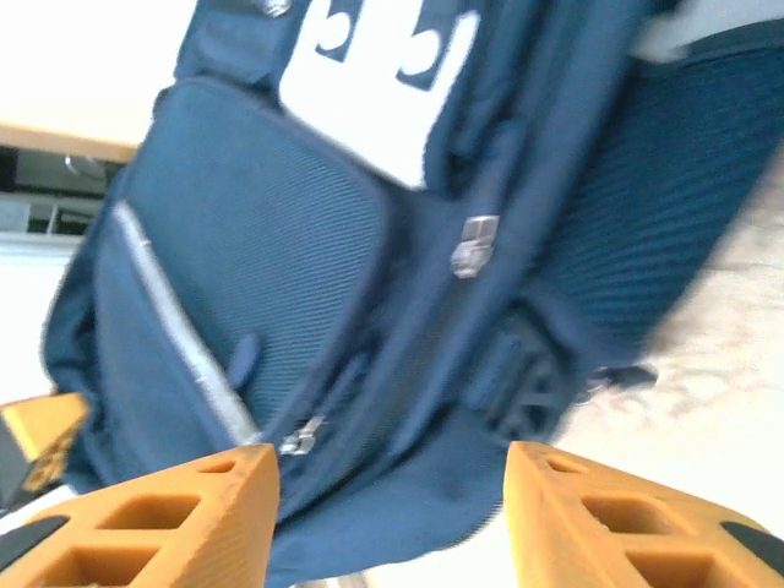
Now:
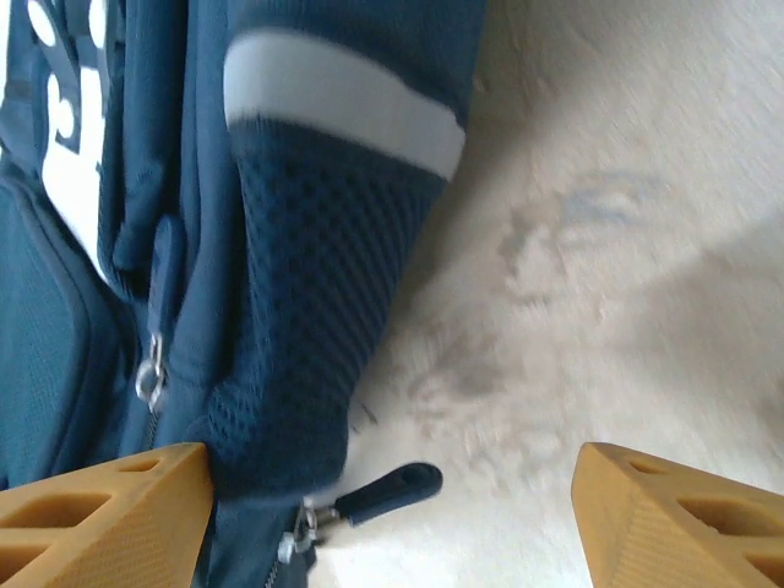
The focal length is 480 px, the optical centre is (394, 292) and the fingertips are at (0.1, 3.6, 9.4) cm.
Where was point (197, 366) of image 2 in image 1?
[528, 243]
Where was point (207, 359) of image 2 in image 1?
[539, 237]
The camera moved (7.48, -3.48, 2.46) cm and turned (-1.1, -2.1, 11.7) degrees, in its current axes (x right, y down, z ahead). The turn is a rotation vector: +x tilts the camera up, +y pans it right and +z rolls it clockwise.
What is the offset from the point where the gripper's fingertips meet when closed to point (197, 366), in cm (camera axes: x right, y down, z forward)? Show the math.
Same point in image 1: (528, 243)
Lens distortion: small
Corrected for the turn = (528, 243) rotated by (1.1, 2.1, -11.7) degrees = (534, 205)
Shift in x = 534 − 197 = 337 px
Pixels from centre = 534 − 394 = 140 px
Depth = (focal length × move right − pixels from centre × move ahead) ÷ shift = (480 × 7.48 − 140 × 2.46) ÷ 337 = (3590.4 − 344.4) ÷ 337 = 3246 ÷ 337 = 9.6 cm
Right of the camera = (x − centre x) × depth ÷ focal length = (197 − 394) × 9.6 ÷ 480 = -3.9 cm
Down from the camera = (y − centre y) × depth ÷ focal length = (366 − 292) × 9.6 ÷ 480 = 1.5 cm
Offset = (right, down, depth) − fingertips = (-3.9, 1.5, 9.6) − (0.1, 3.6, 9.4) = (-4.0, -2.1, 0.2) cm
Is that point where the fingertips would close? maybe
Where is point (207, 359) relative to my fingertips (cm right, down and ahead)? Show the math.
Same point in image 1: (539, 237)
Lens distortion: small
Corrected for the turn = (539, 237) rotated by (1.1, 2.1, -11.7) degrees = (543, 197)
Shift in x = 543 − 207 = 336 px
Pixels from centre = 543 − 394 = 149 px
Depth = (focal length × move right − pixels from centre × move ahead) ÷ shift = (480 × 7.48 − 149 × 2.46) ÷ 336 = (3590.4 − 366.54) ÷ 336 = 3223.86 ÷ 336 = 9.6 cm
Right of the camera = (x − centre x) × depth ÷ focal length = (207 − 394) × 9.6 ÷ 480 = -3.7 cm
Down from the camera = (y − centre y) × depth ÷ focal length = (359 − 292) × 9.6 ÷ 480 = 1.3 cm
Offset = (right, down, depth) − fingertips = (-3.7, 1.3, 9.6) − (0.1, 3.6, 9.4) = (-3.8, -2.3, 0.2) cm
Is that point where the fingertips would close? no
